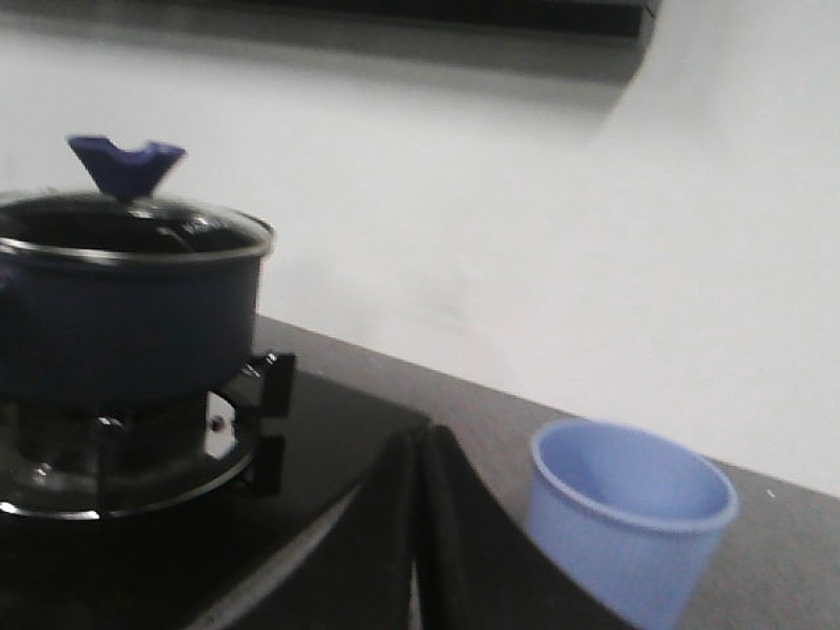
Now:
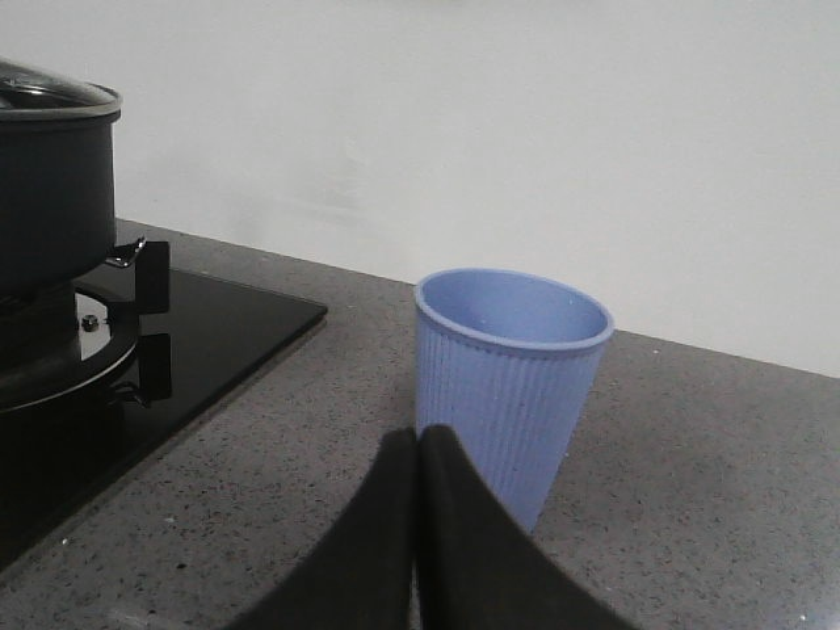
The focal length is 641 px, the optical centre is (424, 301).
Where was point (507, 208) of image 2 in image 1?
[613, 329]
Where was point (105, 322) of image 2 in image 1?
[231, 423]
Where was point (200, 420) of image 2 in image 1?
[312, 534]
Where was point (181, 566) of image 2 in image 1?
out of view
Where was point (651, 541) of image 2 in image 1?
out of view
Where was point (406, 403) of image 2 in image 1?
hidden
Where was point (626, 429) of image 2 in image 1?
[739, 586]
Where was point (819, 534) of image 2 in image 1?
out of view
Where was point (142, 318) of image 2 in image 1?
[263, 420]
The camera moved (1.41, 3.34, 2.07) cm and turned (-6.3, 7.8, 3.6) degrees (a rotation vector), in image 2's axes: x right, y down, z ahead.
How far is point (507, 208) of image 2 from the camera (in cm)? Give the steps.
Same point in image 1: (613, 329)
Lens distortion: small
Corrected for the turn = (613, 329) rotated by (6.3, -7.8, -3.6) degrees = (521, 250)
Shift in y = 250 - 208 = 42 px
Pixels from centre = 250 - 301 = -51 px
Depth = (focal length × move down - pixels from centre × move ahead) / shift = (641 × 3.34 - (-51) × 2.07) / 42 = (2140.94 - (-105.57)) / 42 = 2246.51 / 42 = 53.5 cm
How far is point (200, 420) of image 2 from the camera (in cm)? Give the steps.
Same point in image 1: (312, 534)
Lens distortion: small
Corrected for the turn = (312, 534) rotated by (6.3, -7.8, -3.6) degrees = (238, 472)
Shift in y = 472 - 420 = 52 px
Pixels from centre = 472 - 301 = 171 px
Depth = (focal length × move down - pixels from centre × move ahead) / shift = (641 × 3.34 - 171 × 2.07) / 52 = (2140.94 - 353.97) / 52 = 1786.97 / 52 = 34.4 cm
